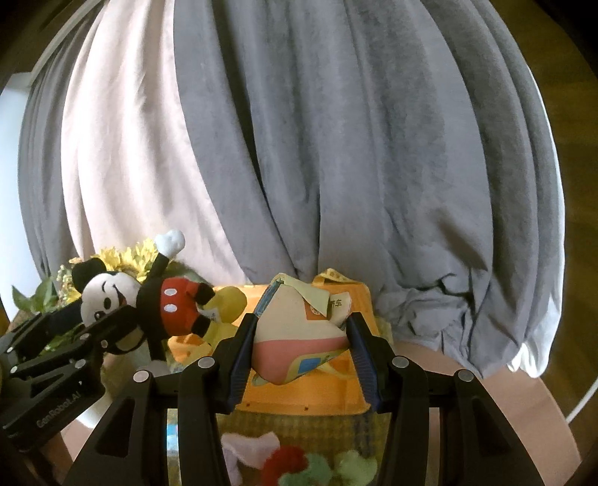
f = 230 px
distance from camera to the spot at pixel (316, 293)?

I'd estimate 11.8 cm.

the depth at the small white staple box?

I can't see the small white staple box here.

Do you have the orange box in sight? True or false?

true

